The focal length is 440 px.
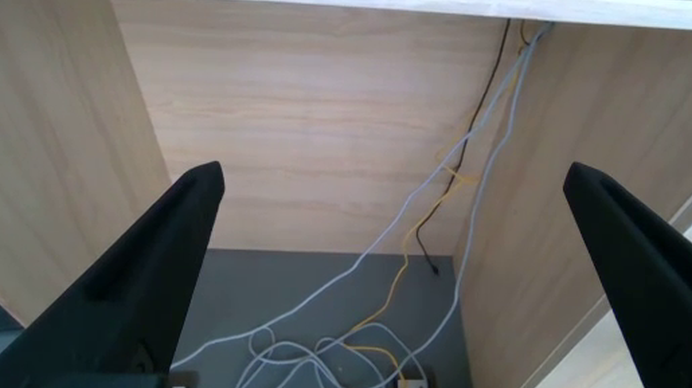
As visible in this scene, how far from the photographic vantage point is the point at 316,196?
44.70 inches

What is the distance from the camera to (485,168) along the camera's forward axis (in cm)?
102.1

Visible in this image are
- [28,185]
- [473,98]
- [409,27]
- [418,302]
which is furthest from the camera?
[418,302]

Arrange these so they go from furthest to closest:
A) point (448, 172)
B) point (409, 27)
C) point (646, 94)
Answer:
1. point (448, 172)
2. point (409, 27)
3. point (646, 94)

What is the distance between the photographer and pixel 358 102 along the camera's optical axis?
931mm

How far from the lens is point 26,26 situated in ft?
2.033

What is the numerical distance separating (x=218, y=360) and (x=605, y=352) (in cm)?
82.7

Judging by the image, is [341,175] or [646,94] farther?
[341,175]

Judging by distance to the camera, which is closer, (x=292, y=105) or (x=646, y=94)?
(x=646, y=94)

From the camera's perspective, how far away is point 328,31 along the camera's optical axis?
825 millimetres

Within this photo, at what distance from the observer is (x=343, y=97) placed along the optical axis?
3.032 ft

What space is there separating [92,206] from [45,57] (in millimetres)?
235

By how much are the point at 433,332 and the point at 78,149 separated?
86.2 centimetres

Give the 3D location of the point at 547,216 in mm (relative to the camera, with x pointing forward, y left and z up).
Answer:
(735, -328, -38)

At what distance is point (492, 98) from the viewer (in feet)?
2.933

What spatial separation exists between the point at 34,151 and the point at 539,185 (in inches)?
29.52

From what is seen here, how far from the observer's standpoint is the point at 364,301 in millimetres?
1197

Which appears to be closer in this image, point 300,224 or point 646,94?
point 646,94

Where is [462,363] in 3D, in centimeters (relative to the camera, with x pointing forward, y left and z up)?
(110.6, -28.5, -41.0)

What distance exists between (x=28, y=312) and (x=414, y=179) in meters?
0.755

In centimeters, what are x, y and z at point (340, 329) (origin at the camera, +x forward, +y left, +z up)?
(115.0, 1.0, -33.8)

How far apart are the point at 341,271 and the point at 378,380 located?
297 mm

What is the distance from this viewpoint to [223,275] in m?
1.239
